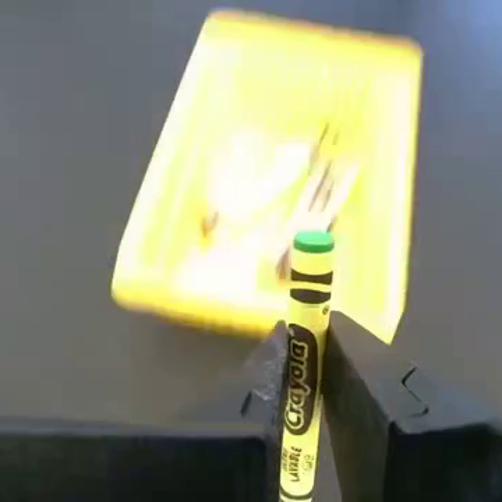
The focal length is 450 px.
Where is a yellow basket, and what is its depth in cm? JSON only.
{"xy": [292, 120], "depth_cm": 27.2}
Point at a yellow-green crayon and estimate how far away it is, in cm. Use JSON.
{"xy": [314, 243], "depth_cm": 9.2}
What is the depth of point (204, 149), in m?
0.254
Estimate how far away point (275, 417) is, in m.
0.063
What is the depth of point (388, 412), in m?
0.060
